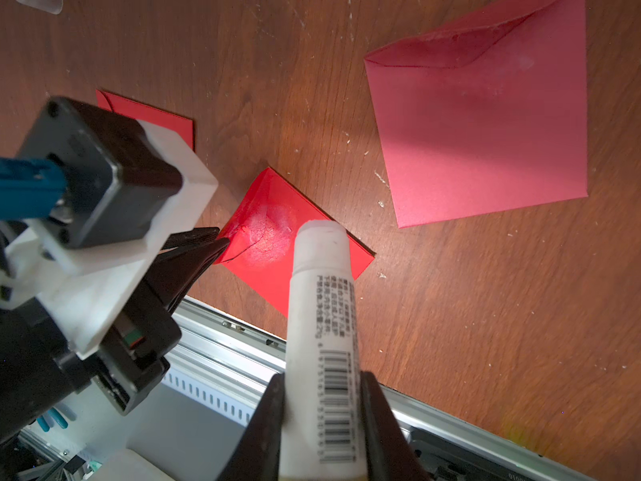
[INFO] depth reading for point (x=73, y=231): 3.7 inches
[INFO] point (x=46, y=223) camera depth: 3.8 inches
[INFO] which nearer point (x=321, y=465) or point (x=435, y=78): point (x=321, y=465)
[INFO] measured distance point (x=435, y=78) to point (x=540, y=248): 4.7 inches
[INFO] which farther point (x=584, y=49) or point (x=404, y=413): point (x=404, y=413)
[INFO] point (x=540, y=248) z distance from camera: 6.6 inches
